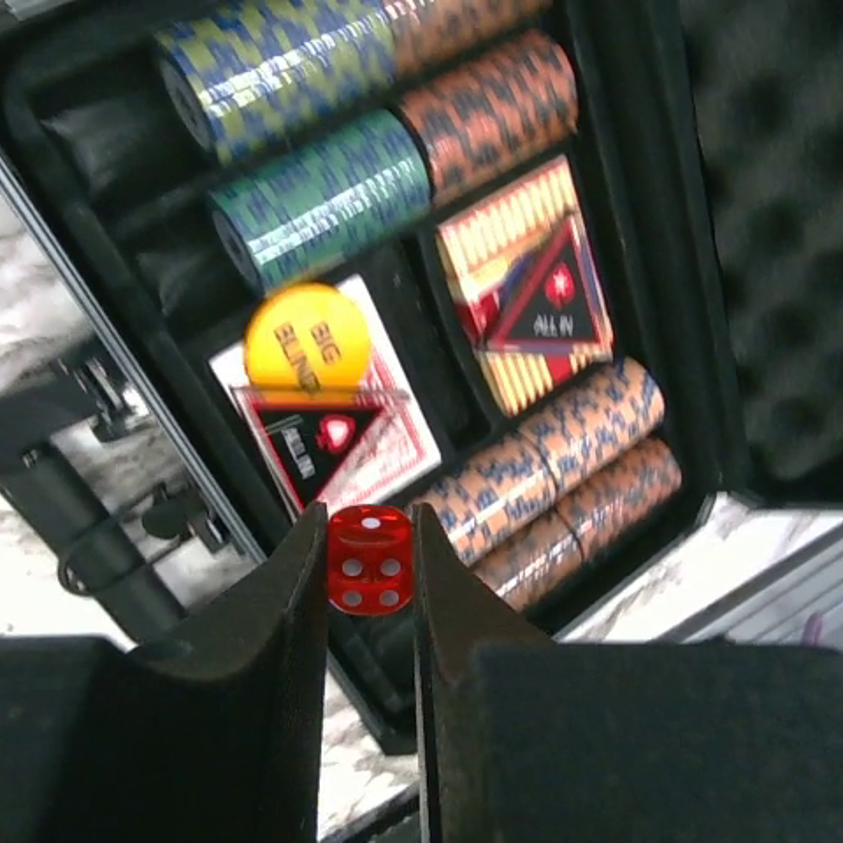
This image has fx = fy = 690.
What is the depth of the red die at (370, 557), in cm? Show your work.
True size ≈ 2.2 cm
Endpoints: (370, 506), (370, 615)
Apparent size = 615 − 506 = 109 px
Depth = focal length × true size ÷ apparent size = 690 × 2.2 ÷ 109 = 13.9 cm
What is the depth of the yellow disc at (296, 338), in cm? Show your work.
True size ≈ 4.8 cm
Endpoints: (244, 338), (369, 338)
Apparent size = 369 − 244 = 125 px
Depth = focal length × true size ÷ apparent size = 690 × 4.8 ÷ 125 = 26.5 cm
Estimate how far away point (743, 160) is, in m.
0.28
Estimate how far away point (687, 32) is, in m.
0.25
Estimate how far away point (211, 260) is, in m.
0.24
